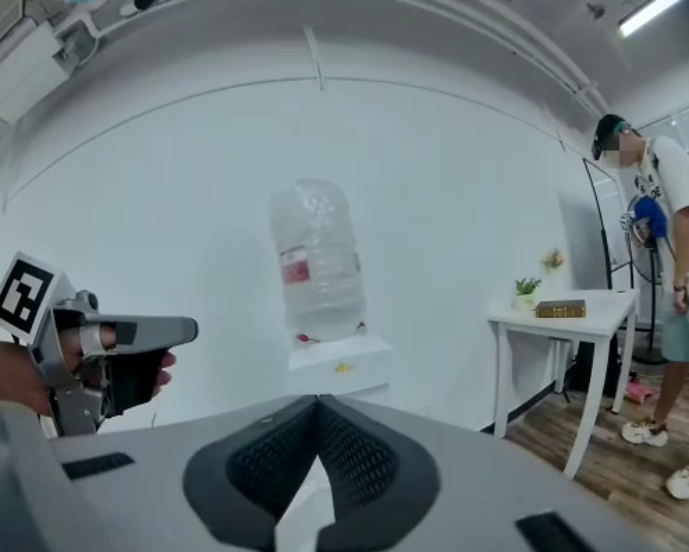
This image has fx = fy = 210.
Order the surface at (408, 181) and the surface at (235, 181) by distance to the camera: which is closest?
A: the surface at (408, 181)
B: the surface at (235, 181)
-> B: the surface at (235, 181)
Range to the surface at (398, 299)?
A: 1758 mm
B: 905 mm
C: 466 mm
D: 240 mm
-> B: 905 mm
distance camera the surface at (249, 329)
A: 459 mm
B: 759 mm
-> B: 759 mm
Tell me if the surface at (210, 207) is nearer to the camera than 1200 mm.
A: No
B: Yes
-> B: Yes
